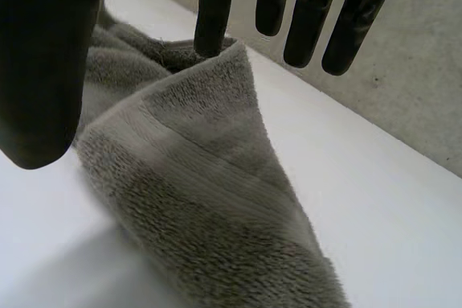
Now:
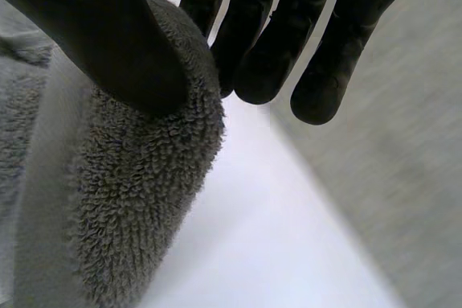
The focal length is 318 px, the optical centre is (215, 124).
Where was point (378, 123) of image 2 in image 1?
[453, 55]
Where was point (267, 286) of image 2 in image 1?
[442, 241]
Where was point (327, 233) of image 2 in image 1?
[447, 179]
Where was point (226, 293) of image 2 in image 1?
[417, 258]
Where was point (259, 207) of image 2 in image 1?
[383, 171]
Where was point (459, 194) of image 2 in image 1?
out of view
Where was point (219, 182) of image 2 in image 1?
[340, 158]
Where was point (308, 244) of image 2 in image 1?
[441, 194]
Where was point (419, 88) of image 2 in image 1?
out of view
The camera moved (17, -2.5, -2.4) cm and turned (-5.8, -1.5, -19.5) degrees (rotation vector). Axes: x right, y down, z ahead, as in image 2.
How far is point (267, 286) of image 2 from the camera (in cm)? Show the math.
Match in image 1: (442, 241)
Lens distortion: small
Without the rotation = (442, 241) rotated by (5.8, 1.5, 19.5) degrees = (399, 275)
Shift in x = 399 - 267 = 132 px
Pixels from centre = 399 - 215 = 184 px
Depth = (focal length × move right - pixels from centre × move ahead) / shift = (318 × 17 - 184 × (-2.4)) / 132 = (5406 - (-441.6)) / 132 = 5847.6 / 132 = 44.3 cm
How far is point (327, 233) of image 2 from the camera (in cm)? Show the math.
Match in image 1: (447, 179)
Lens distortion: small
Without the rotation = (447, 179) rotated by (5.8, 1.5, 19.5) degrees = (428, 222)
Shift in x = 428 - 327 = 101 px
Pixels from centre = 428 - 215 = 213 px
Depth = (focal length × move right - pixels from centre × move ahead) / shift = (318 × 17 - 213 × (-2.4)) / 101 = (5406 - (-511.2)) / 101 = 5917.2 / 101 = 58.6 cm
